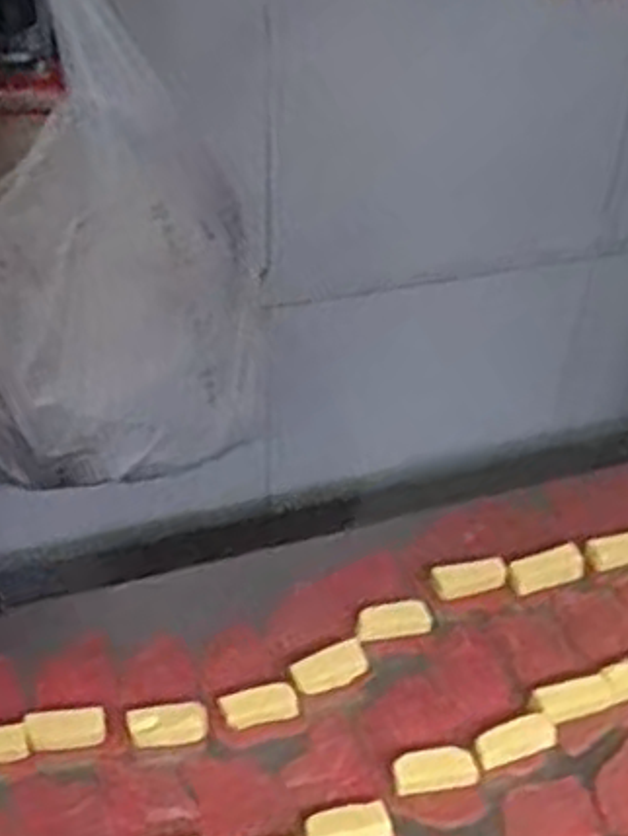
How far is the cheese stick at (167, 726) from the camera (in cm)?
69.7
